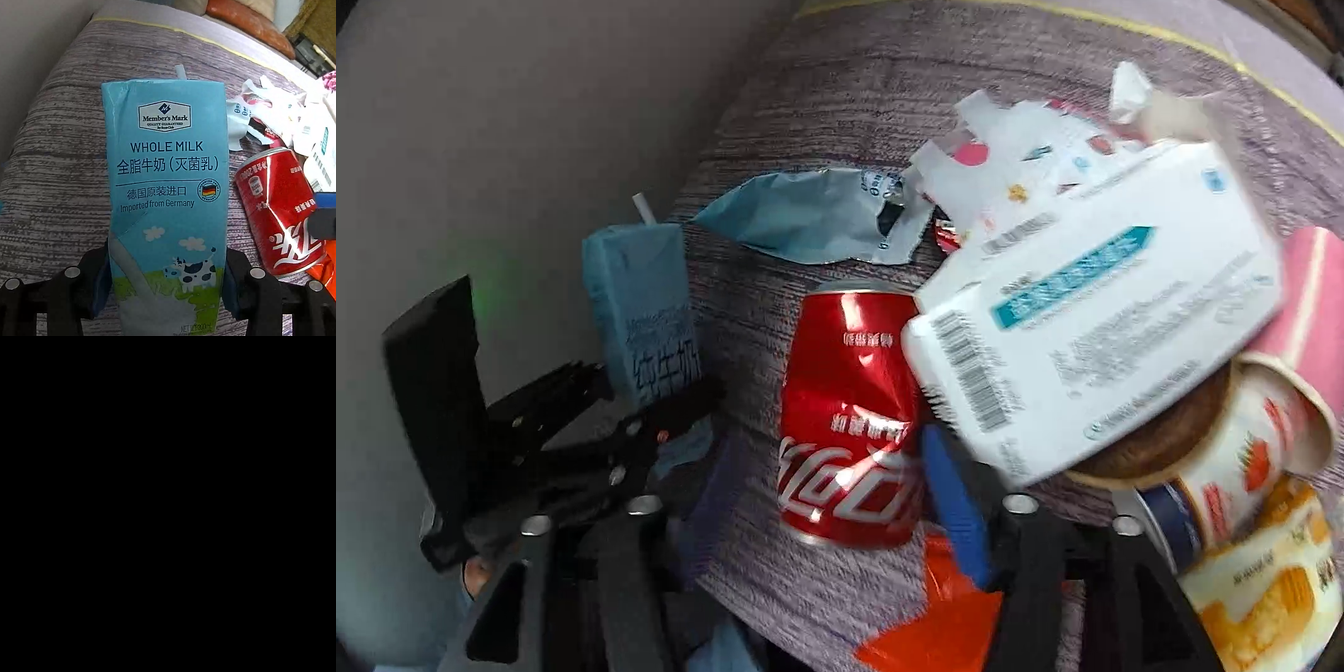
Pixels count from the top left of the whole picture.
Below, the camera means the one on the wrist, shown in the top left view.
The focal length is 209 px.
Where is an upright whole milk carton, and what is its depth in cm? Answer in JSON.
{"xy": [166, 199], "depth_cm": 7.9}
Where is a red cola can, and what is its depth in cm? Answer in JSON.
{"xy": [279, 213], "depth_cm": 13.6}
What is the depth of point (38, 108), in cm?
15.0
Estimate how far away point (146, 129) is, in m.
0.076
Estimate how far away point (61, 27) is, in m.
0.211
